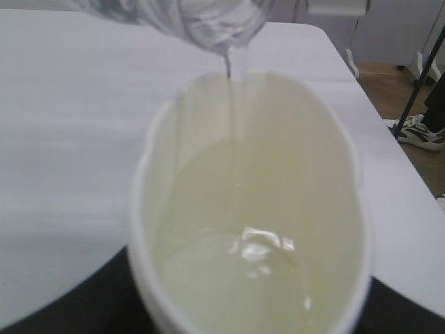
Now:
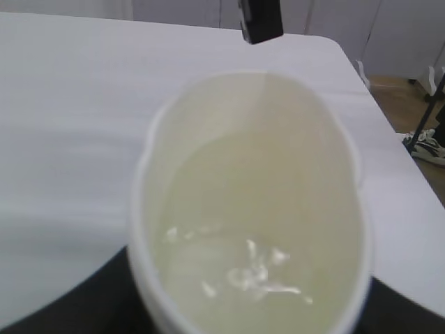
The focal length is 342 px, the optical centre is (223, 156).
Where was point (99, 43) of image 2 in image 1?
[84, 38]
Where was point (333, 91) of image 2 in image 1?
[321, 80]
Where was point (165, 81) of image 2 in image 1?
[153, 75]
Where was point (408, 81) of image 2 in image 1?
[396, 67]
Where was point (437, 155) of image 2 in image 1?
[427, 140]
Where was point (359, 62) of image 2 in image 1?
[348, 50]
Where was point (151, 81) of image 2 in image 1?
[139, 75]
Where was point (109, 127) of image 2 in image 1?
[98, 123]
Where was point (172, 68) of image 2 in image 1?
[160, 62]
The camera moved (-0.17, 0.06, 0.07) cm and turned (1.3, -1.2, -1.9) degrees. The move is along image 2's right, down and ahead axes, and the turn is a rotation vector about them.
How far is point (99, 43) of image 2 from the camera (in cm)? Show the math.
Match in image 1: (84, 38)
Lens distortion: small
Corrected for the turn = (84, 38) rotated by (-1.3, 1.2, 1.9) degrees = (97, 43)
Shift in x = 97 − 99 = -2 px, too small to triangulate
Depth by eye ≈ 40.3 cm
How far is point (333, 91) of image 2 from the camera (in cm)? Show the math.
Match in image 1: (321, 80)
Lens distortion: small
Corrected for the turn = (321, 80) rotated by (-1.3, 1.2, 1.9) degrees = (331, 91)
Shift in x = 331 − 333 = -2 px, too small to triangulate
Depth by eye ≈ 35.7 cm
